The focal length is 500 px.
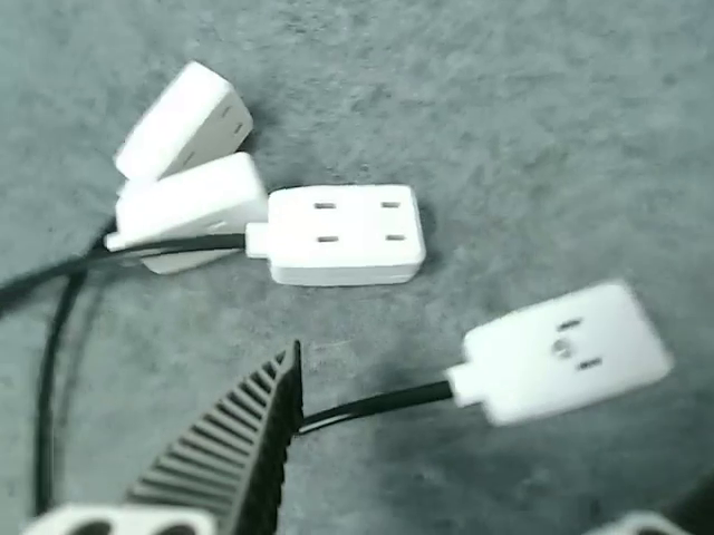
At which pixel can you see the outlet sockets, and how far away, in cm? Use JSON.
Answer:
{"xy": [346, 234], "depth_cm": 16.6}

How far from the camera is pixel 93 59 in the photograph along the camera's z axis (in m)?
0.247

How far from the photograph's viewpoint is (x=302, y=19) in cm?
24.2

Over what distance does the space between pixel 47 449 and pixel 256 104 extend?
156 mm

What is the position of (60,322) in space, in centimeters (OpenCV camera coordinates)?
(-10.5, 1.9, 18.1)

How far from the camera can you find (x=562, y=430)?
15.5 cm

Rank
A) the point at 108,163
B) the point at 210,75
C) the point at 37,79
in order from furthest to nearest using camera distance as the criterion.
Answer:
the point at 37,79 > the point at 108,163 > the point at 210,75

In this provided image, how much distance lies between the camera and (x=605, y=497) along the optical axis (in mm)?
146

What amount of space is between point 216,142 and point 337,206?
0.062 m

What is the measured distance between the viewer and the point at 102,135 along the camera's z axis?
0.742 feet

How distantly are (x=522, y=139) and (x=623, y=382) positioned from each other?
103mm

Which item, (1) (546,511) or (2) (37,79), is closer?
(1) (546,511)

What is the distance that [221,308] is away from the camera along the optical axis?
18.6 centimetres

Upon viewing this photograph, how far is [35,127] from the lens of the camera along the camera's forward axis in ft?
0.763

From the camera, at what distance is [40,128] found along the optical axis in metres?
0.232

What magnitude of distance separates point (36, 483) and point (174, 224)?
96mm

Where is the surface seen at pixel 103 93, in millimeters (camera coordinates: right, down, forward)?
(-118, -82, 237)

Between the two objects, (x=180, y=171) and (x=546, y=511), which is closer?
(x=546, y=511)
